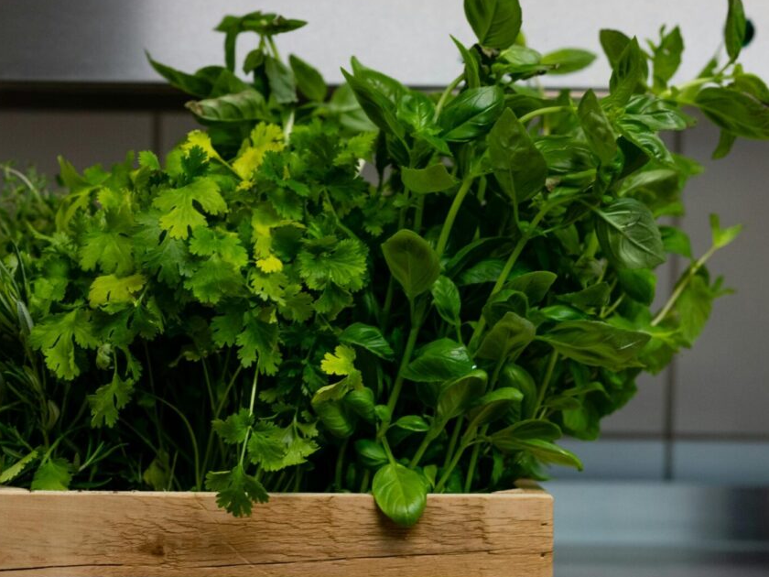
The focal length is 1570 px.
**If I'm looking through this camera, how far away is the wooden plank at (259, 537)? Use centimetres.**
93.5 centimetres.

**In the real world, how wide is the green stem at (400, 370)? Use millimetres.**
3 millimetres.

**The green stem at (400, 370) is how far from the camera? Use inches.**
37.4 inches.

